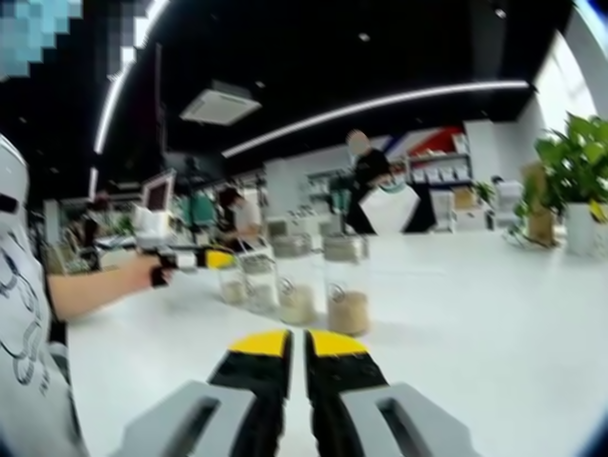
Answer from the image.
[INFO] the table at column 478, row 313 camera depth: 24 cm.
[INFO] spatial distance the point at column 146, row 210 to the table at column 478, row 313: 54 cm.
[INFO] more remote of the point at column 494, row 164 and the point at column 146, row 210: The point at column 494, row 164.
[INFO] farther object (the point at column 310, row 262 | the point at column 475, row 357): The point at column 310, row 262.
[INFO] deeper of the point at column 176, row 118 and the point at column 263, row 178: The point at column 263, row 178.
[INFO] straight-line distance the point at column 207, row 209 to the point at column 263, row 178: 382 cm.
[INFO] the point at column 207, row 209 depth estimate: 195 cm.
